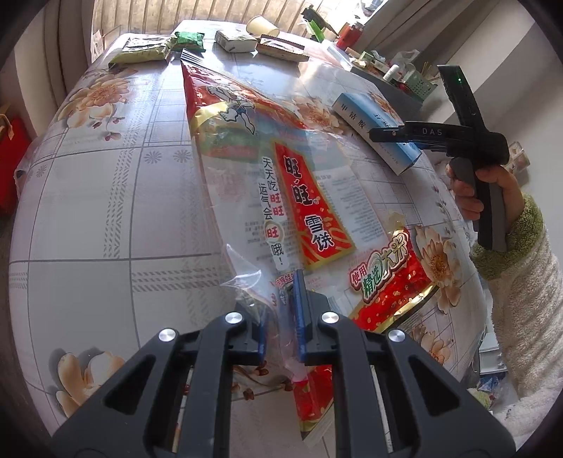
What's the depth to the spot at pixel x=359, y=369? Report lengths in cm. A rough figure will do. Say it as you would aloud.
five centimetres
What's the depth to the spot at pixel x=305, y=217? Report lengths in cm. A rough figure will do. Say it as you would aloud.
sixteen centimetres
What's the depth to the spot at pixel x=331, y=313? Report lengths in cm. A rough figure will do. Say it as you would aloud.
eight centimetres
What's the depth to the spot at pixel x=455, y=271? Report lengths in cm. A rough figure will do. Say it as you would aloud.
twenty-three centimetres
What's the depth to the spot at pixel x=326, y=222? Report lengths in cm. A rough figure will do. Say it as you would aloud.
seventeen centimetres
